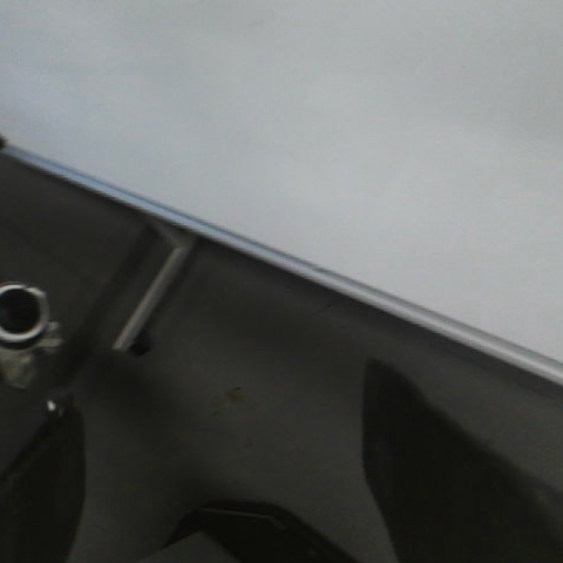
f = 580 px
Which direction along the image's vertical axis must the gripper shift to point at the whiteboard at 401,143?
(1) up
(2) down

1

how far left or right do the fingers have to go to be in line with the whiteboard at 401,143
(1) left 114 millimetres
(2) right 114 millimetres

2

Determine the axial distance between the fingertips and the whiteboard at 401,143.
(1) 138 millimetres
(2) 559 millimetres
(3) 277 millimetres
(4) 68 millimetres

3

